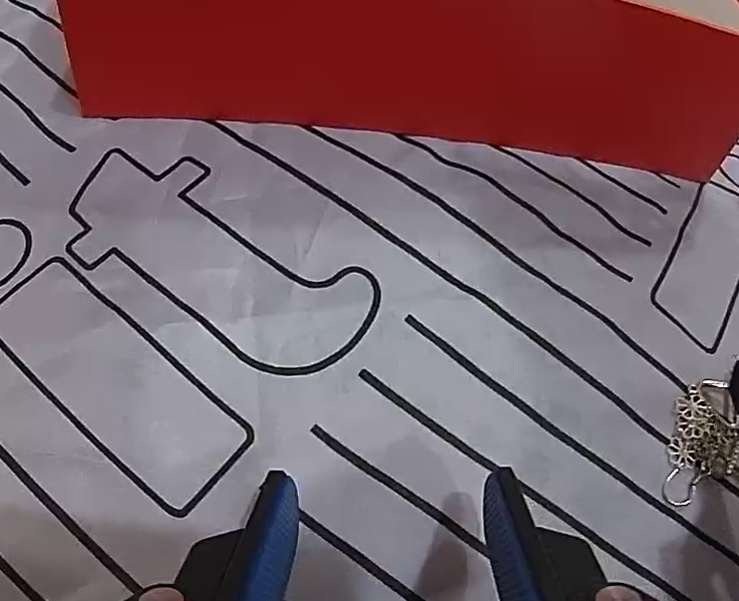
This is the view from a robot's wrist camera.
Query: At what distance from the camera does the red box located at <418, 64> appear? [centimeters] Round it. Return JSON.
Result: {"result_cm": 17}
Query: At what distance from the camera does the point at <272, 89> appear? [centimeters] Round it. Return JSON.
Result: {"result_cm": 18}
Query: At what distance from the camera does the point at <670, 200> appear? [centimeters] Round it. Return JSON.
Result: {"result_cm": 20}
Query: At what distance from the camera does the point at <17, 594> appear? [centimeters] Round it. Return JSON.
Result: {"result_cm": 11}
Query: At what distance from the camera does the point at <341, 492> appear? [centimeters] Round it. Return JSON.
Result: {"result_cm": 13}
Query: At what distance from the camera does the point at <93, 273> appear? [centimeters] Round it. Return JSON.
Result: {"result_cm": 15}
